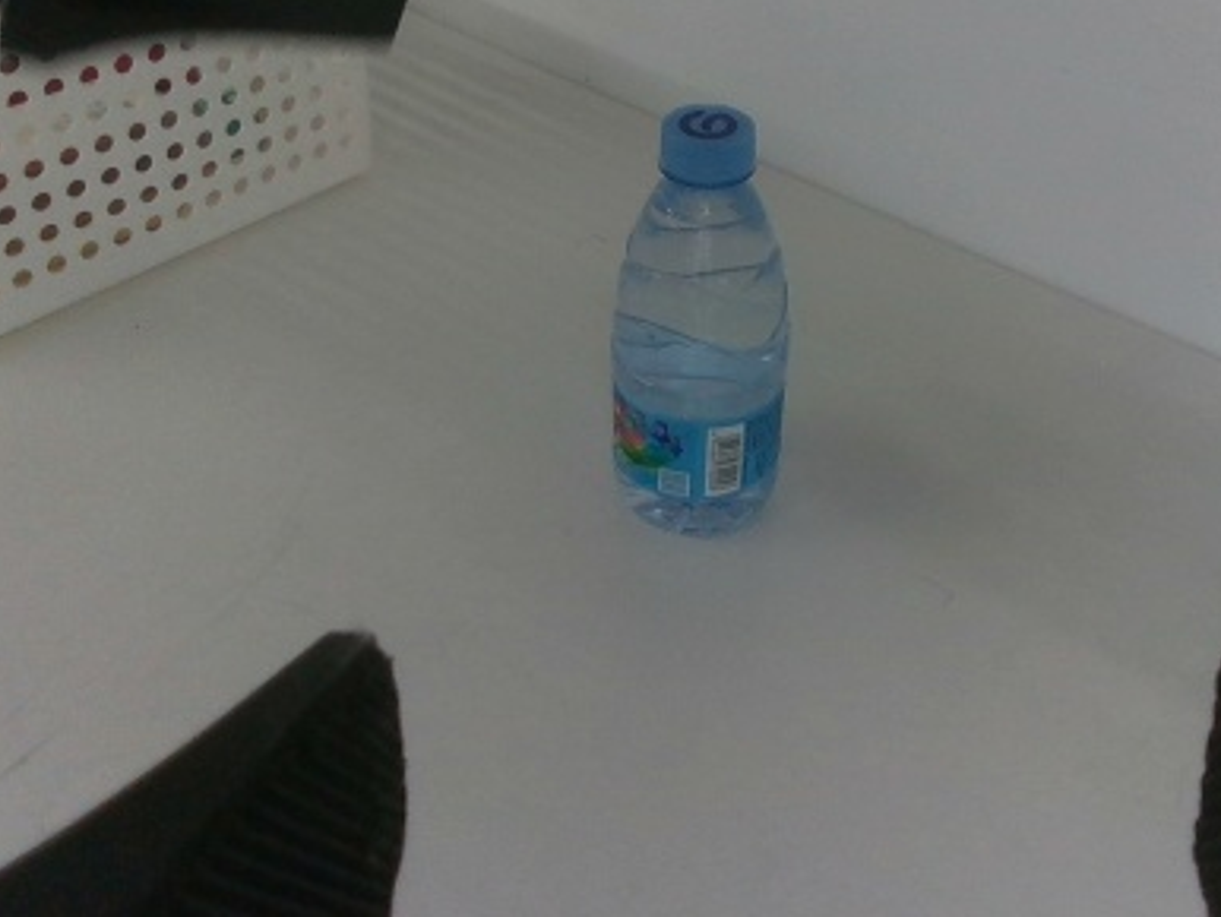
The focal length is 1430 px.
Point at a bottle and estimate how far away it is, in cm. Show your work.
Pixel: (697, 327)
Opposite edges: (699, 105), (699, 532)
Size in pixels = 532 − 105 = 427 px
Actual size ≈ 15.9 cm
Distance = focal length × actual size / size in pixels = 1430 × 15.9 / 427 = 53.2 cm
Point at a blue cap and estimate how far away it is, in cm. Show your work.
Pixel: (706, 131)
Opposite edges: (662, 147), (754, 147)
Size in pixels = 754 − 662 = 92 px
Actual size ≈ 3.0 cm
Distance = focal length × actual size / size in pixels = 1430 × 3.0 / 92 = 46.6 cm
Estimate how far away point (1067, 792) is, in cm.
45.4
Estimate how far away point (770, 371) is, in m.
0.506
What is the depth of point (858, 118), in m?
0.722
